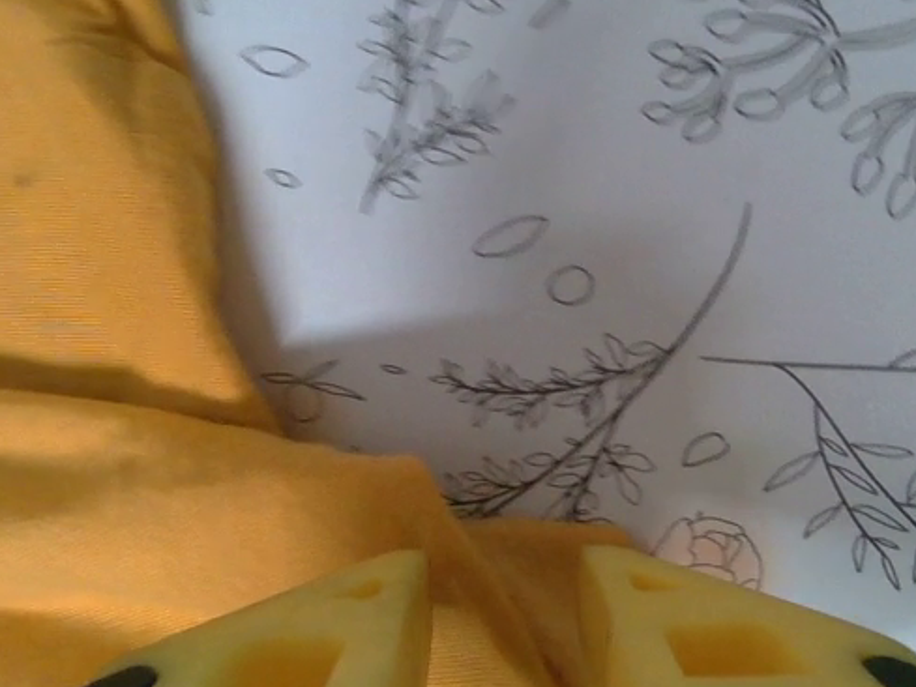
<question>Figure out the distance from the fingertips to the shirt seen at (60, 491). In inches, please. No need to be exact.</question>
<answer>3 inches</answer>
